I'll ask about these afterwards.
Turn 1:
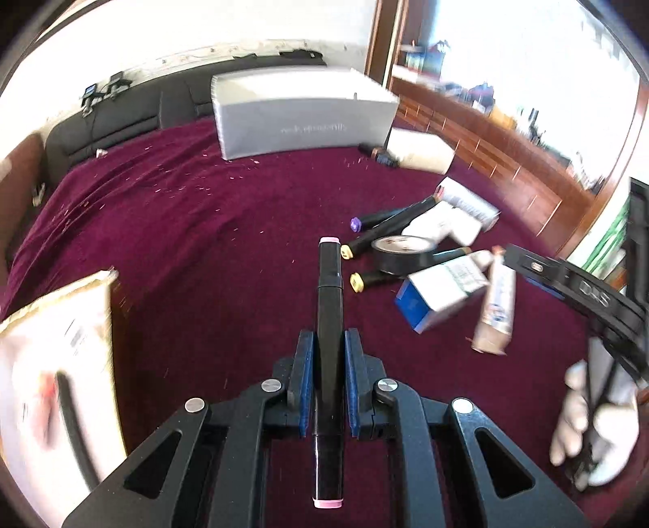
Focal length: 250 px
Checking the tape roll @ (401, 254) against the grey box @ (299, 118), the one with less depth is the tape roll.
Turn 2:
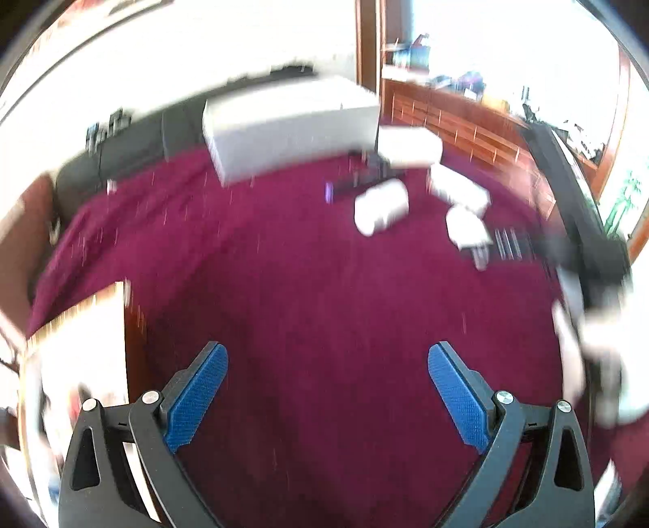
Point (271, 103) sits 16.6in from the camera.
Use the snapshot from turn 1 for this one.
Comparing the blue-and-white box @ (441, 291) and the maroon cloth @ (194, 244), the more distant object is the maroon cloth.
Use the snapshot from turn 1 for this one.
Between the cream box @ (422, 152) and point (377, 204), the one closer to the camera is point (377, 204).
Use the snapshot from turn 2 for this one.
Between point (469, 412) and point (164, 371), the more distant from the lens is point (164, 371).
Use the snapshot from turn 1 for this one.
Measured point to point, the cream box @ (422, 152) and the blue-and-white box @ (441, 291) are 11.5in apart.
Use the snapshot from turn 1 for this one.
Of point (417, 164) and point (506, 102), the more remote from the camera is point (506, 102).
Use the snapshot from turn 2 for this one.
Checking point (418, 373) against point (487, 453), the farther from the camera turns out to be point (418, 373).
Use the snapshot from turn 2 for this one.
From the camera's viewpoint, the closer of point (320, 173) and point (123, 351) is point (123, 351).
